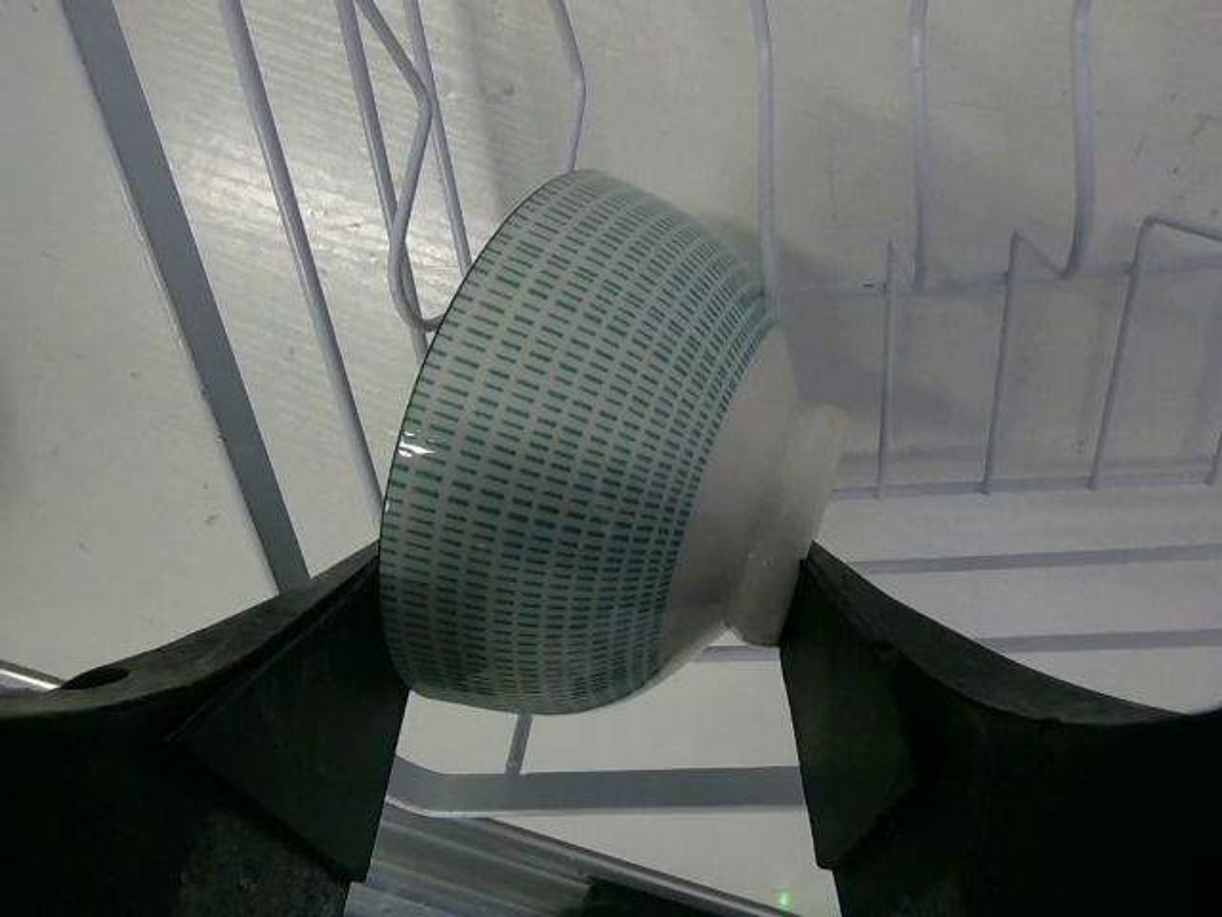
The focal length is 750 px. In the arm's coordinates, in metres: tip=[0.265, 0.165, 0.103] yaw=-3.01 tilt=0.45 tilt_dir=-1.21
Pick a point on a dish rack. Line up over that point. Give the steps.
Dish rack: pixel (426, 791)
Spot straight below the gripper: (599, 547)
Gap right in the image ≈ -0.036 m
Gap up in the image ≈ -0.054 m
Image right, in the arm's axes = (cos(yaw), sin(yaw)) = (cos(-3.01), sin(-3.01)) = (-0.991, -0.131)
Image up, in the arm's axes = (-sin(yaw), cos(yaw)) = (0.131, -0.991)
Move = gap right × image right + gap up × image up = -0.036 × (-0.991, -0.131) + (-0.054) × (0.131, -0.991) = (0.029, 0.058) m
Goal = tip + move = (0.265, 0.165) + (0.029, 0.058) = (0.294, 0.223) m
Distance to move = √(0.029² + 0.058²) = 0.065 m
Lined up before moving (within 0.02 m)? 0.065 ≥ 0.02, so no
